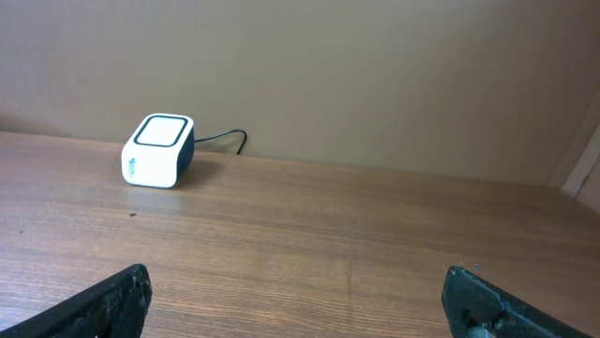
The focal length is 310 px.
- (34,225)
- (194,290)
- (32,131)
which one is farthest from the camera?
(32,131)

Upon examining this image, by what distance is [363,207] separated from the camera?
0.494 meters

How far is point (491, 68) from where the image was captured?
550 mm

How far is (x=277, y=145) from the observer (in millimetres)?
632

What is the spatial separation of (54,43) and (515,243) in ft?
2.821

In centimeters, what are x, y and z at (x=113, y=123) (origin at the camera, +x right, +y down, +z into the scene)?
(-38.1, -9.2, 62.8)

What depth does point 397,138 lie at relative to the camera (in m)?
0.614

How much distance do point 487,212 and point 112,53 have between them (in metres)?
0.738

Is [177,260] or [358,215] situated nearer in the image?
[177,260]

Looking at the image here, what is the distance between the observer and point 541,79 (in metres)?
0.554

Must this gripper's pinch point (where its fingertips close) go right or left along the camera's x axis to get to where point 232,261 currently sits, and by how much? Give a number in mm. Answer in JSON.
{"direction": "left", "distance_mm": 76}

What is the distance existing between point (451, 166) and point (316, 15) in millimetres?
404

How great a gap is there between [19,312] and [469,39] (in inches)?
27.91

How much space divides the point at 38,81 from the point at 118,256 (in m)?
0.485

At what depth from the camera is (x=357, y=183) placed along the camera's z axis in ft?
1.869

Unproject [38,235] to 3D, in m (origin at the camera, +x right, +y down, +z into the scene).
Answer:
(-0.313, 0.082, 0.365)

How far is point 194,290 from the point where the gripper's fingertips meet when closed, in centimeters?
25.9

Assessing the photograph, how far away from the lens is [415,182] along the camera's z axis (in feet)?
1.963

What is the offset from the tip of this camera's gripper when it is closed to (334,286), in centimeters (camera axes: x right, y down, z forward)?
(4.1, 9.6, 24.1)

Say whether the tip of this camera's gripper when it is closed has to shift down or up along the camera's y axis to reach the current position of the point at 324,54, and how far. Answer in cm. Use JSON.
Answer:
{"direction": "up", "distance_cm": 24.1}

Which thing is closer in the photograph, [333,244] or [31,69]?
[333,244]

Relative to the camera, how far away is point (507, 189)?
613mm

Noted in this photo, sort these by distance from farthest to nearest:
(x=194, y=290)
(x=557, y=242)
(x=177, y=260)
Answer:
(x=557, y=242)
(x=177, y=260)
(x=194, y=290)

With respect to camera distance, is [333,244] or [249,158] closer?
[333,244]

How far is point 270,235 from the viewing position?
407mm

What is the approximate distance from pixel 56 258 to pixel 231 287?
19.9cm

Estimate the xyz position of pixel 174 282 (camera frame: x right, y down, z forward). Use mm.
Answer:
(-129, 121, 320)
